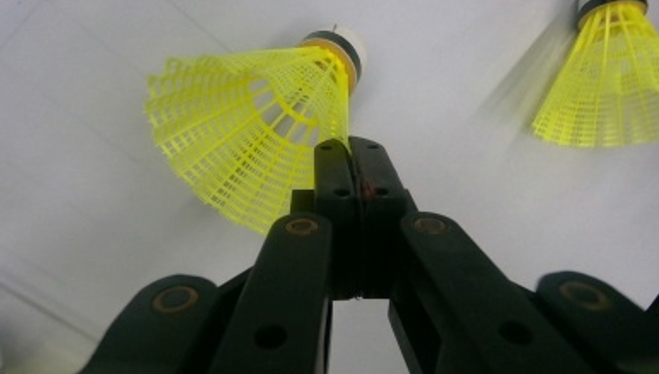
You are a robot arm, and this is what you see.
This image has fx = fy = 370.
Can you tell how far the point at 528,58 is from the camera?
195 mm
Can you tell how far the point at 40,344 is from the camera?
151 mm
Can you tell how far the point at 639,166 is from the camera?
219 mm
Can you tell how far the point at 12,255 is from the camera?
146 mm
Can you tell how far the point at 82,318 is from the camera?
154 mm
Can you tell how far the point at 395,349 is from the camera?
191 mm
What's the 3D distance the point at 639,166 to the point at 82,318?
303 mm
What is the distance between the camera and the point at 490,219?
198 mm
